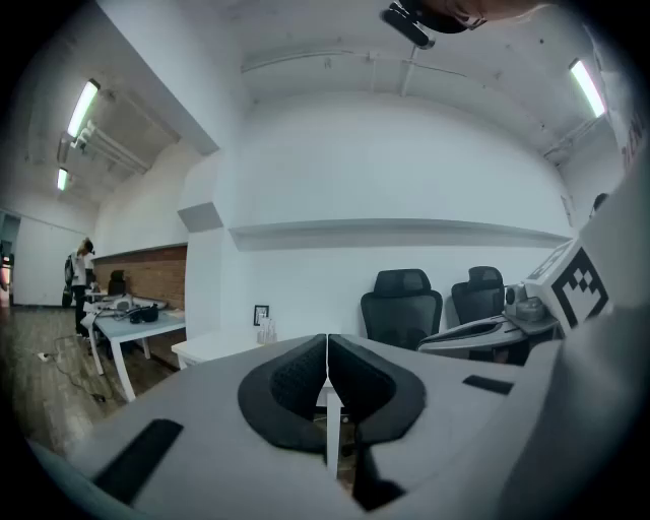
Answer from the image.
distance from camera to point (303, 197) (mm):
1002
point (388, 155) depth from viewpoint (mm):
1004
Euclidean distance point (265, 149) to point (388, 155) (mm):
1011
